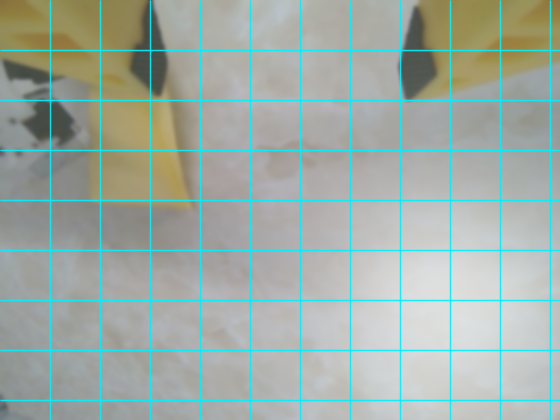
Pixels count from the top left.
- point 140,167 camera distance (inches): 11.5
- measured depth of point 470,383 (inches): 10.1
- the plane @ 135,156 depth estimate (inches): 11.4
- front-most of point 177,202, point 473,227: point 473,227
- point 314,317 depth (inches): 11.4
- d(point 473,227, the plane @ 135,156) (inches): 10.4
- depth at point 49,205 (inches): 14.6
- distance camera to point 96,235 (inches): 14.1
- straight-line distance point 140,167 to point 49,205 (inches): 6.2
